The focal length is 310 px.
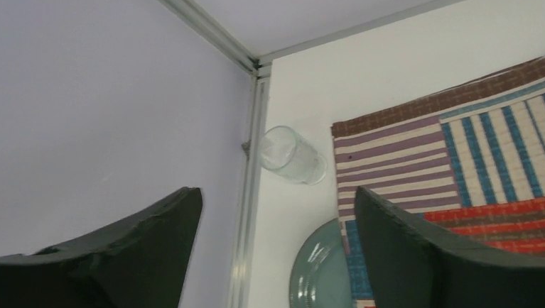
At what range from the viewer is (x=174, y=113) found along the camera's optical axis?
541 millimetres

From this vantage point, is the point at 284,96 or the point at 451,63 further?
the point at 284,96

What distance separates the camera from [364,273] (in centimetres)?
41.5

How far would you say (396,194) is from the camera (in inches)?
16.80

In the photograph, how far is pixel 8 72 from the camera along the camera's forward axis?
35.8 cm

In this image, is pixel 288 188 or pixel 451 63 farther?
pixel 288 188

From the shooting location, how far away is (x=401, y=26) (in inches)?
19.71

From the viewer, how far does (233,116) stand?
2.184ft

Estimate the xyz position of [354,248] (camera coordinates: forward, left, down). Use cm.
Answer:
(43.2, -11.7, 13.3)

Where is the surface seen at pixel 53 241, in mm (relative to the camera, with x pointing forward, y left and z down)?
(379, 268, 107)

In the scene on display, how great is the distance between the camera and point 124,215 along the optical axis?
1.489 feet

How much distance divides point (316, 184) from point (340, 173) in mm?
45

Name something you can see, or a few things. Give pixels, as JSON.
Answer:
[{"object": "clear tumbler", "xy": [290, 159]}]

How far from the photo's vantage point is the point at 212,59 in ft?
2.07

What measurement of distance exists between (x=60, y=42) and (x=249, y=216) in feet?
1.29

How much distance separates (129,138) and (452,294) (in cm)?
48.3

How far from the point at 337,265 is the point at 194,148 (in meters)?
0.32
